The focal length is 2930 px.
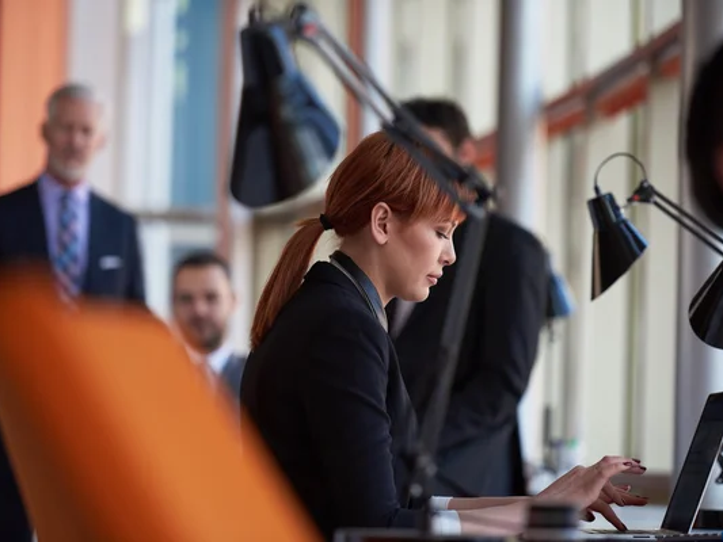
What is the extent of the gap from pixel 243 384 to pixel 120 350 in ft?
6.57

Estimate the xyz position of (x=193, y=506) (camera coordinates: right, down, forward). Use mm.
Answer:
(-140, 196, 2436)

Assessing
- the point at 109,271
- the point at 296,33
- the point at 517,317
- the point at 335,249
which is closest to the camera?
the point at 296,33

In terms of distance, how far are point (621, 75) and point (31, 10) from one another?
157 inches

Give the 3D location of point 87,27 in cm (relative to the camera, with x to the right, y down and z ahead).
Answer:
(-187, -166, 2000)

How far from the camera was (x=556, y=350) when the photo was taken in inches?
551

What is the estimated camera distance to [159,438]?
2.46 metres

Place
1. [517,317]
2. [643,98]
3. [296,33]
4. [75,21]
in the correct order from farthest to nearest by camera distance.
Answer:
[75,21] > [643,98] > [517,317] > [296,33]

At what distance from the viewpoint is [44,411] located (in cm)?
248

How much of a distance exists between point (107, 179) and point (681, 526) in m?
19.0

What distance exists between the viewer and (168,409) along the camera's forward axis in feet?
8.25

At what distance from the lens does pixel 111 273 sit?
919 cm

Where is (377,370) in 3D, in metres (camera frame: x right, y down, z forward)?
(0.02, 0.14, 4.19)

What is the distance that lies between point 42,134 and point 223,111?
16.2 meters

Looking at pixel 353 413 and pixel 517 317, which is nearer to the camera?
pixel 353 413

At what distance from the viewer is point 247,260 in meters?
25.9

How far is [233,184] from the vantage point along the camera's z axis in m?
3.85

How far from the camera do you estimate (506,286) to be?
7385 mm

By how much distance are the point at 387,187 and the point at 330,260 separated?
0.50ft

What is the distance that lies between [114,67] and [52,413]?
19558 millimetres

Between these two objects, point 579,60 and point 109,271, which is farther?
point 579,60

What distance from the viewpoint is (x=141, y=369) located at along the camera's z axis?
2.52 metres

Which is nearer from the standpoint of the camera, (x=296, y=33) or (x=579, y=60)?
(x=296, y=33)
